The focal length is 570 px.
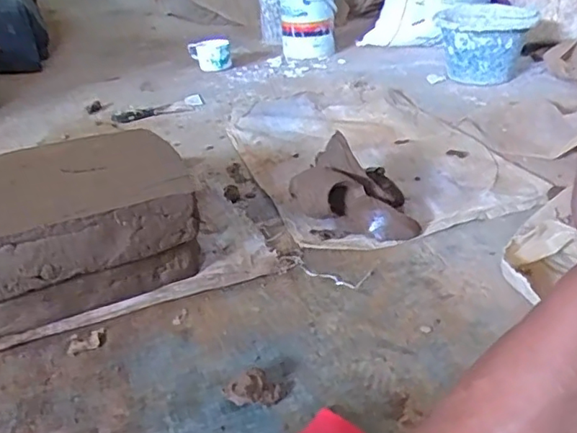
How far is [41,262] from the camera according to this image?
63.8cm

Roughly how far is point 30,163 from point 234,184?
1.162 feet

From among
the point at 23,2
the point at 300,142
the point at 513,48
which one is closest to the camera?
the point at 300,142

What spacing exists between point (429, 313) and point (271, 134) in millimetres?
598

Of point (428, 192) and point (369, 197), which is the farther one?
point (428, 192)

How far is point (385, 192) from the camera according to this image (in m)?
0.857

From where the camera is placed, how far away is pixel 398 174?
1.018 metres

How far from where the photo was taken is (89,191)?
2.278 ft

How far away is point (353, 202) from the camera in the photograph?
83.3 centimetres

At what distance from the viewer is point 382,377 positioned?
24.25 inches

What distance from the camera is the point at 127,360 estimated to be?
2.141ft

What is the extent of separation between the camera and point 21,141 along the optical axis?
4.260 feet

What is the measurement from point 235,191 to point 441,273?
387mm

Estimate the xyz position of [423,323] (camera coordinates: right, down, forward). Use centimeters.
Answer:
(16.5, 13.1, 68.9)

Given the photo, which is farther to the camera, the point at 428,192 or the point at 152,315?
the point at 428,192

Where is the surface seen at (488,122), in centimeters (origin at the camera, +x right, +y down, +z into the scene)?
(42.0, -19.7, 117.9)

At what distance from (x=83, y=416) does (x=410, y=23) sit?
1490mm

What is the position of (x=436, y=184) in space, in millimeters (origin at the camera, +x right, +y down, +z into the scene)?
(257, -56, 975)

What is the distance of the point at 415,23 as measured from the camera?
1.717 m

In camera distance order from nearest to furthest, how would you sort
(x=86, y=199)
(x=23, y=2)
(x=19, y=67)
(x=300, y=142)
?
1. (x=86, y=199)
2. (x=300, y=142)
3. (x=19, y=67)
4. (x=23, y=2)

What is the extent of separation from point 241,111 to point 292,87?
21.0 centimetres

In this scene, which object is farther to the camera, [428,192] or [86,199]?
[428,192]
